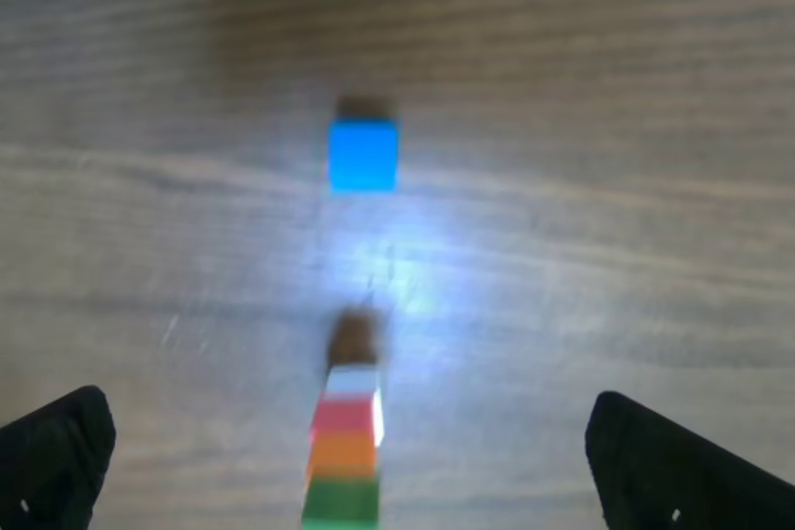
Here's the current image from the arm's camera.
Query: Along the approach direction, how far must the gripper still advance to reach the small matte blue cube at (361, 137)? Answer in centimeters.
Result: 12.4
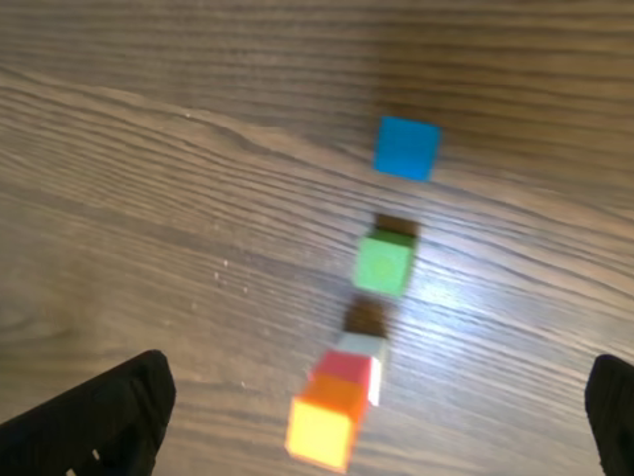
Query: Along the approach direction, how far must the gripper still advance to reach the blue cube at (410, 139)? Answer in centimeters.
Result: 13.2
